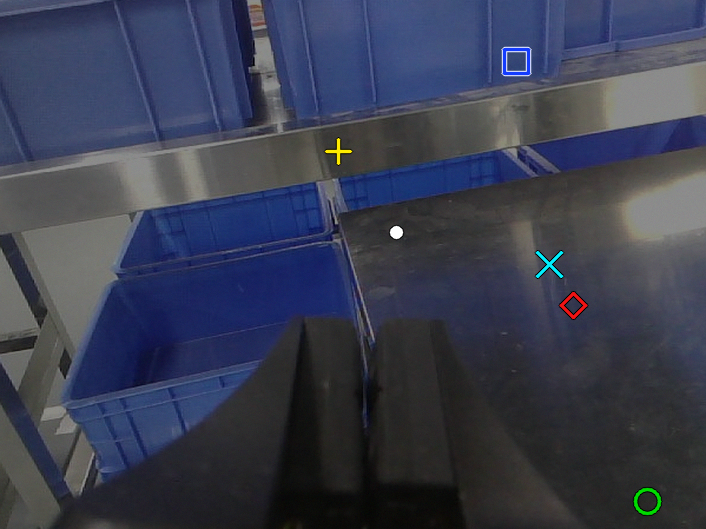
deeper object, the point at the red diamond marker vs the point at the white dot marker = the point at the white dot marker
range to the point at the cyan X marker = 19.7 in
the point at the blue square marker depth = 25.8 in
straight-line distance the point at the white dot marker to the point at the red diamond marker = 7.7 in
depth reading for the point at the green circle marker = 12.0 in
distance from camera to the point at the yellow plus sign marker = 23.5 in
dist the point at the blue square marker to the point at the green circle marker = 19.5 in
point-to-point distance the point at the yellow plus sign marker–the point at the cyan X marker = 9.3 in
